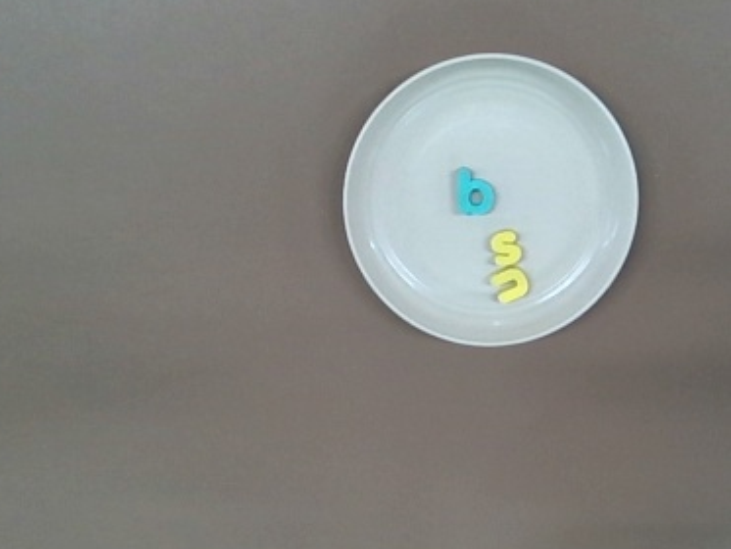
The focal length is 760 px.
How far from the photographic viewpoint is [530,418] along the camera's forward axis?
0.57 meters

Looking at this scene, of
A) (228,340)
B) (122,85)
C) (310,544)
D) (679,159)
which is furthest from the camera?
(310,544)

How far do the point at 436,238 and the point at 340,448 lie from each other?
187 millimetres

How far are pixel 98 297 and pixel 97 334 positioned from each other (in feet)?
0.10

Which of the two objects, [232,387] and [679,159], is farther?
[232,387]

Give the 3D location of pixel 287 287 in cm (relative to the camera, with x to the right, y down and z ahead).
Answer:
(-5.7, 1.0, 57.1)

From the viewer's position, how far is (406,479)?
59.8 centimetres

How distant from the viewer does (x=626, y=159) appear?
48.5 cm

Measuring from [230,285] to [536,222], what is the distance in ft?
0.75

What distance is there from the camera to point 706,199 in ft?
1.66

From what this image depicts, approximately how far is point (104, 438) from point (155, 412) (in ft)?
0.17

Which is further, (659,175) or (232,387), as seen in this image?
(232,387)

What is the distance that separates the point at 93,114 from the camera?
55.8cm

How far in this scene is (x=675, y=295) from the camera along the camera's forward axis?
0.53 meters

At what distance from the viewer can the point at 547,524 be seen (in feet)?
1.93

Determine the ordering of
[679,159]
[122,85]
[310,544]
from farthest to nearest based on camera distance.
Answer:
[310,544], [122,85], [679,159]

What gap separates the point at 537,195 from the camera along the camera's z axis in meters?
0.52

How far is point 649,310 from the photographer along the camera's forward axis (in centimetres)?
53.2

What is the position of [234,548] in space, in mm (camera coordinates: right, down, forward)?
(-109, 230, 640)

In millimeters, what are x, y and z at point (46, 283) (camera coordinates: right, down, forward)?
(-239, 7, 599)

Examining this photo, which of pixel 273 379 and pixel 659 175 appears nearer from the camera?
pixel 659 175

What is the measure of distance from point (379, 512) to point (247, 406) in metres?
0.14

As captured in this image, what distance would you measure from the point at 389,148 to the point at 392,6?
9.2 cm
